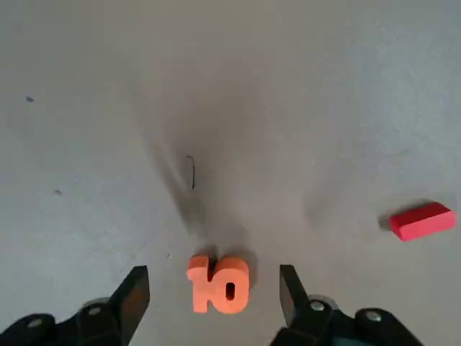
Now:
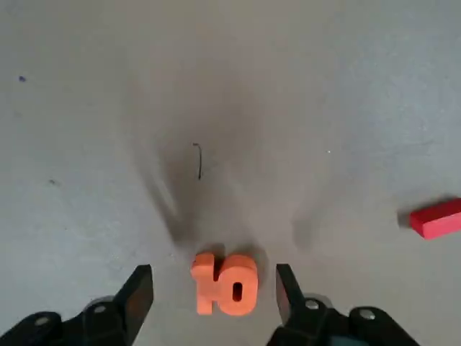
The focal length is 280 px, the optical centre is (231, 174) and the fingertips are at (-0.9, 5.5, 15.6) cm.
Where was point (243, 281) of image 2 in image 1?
[235, 281]
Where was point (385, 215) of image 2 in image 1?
[367, 219]
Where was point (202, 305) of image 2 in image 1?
[198, 305]
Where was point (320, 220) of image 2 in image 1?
[308, 223]
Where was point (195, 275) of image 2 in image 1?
[191, 276]
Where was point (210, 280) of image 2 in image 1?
[205, 281]
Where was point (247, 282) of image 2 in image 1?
[239, 283]
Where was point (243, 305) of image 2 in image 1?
[235, 304]
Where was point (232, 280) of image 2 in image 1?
[225, 281]
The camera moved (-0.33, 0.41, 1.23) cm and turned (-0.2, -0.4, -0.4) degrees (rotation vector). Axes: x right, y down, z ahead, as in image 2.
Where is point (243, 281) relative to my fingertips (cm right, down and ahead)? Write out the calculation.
Match in image 1: (235, 281)
Lens distortion: small
Corrected for the turn = (235, 281) rotated by (0.2, 0.4, 0.4) degrees = (236, 280)
Shift in x = 236 - 243 = -7 px, too small to triangulate
Estimated depth ≈ 16.3 cm
Right of the camera = (x - centre x) × depth / focal length = (243 - 231) × 16.3 / 280 = 0.7 cm
Down from the camera = (y - centre y) × depth / focal length = (281 - 174) × 16.3 / 280 = 6.2 cm
From the fingertips = (right, down, depth) - fingertips = (0.7, 6.2, 16.3) - (-0.9, 5.5, 15.6) = (1.6, 0.7, 0.7) cm
Between the fingers? maybe
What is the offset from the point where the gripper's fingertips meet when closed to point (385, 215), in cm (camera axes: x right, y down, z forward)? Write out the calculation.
Match in image 1: (367, 219)
Lens distortion: small
Corrected for the turn = (367, 219) rotated by (0.2, 0.4, 0.4) degrees = (369, 219)
Shift in x = 369 - 385 = -16 px
Pixels from centre = 369 - 231 = 138 px
Depth = (focal length × move right - pixels from centre × move ahead) / shift = (280 × (-0.33) - 138 × 1.23) / (-16) = (-92.4 - 169.74) / (-16) = -262.14 / (-16) = 16.4 cm
Right of the camera = (x - centre x) × depth / focal length = (385 - 231) × 16.4 / 280 = 9.0 cm
Down from the camera = (y - centre y) × depth / focal length = (215 - 174) × 16.4 / 280 = 2.4 cm
From the fingertips = (right, down, depth) - fingertips = (9.0, 2.4, 16.4) - (-0.9, 5.5, 15.6) = (9.9, -3.1, 0.8) cm
Between the fingers? no
